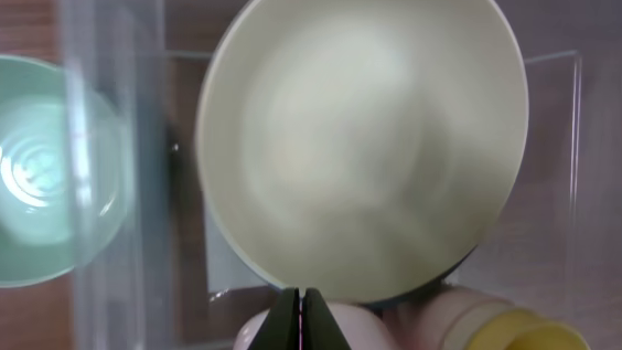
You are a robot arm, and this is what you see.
The spot at (38, 19) lies at roughly 22 centimeters from the camera.
The range from the camera to the spot at (157, 11) is 24 centimeters.
Measured from the camera, the spot at (115, 177) is 23 centimeters away.
The z-distance from the camera to the spot at (483, 25) is 22 centimeters.
Looking through the camera, the spot at (395, 284) is about 24 centimeters away.
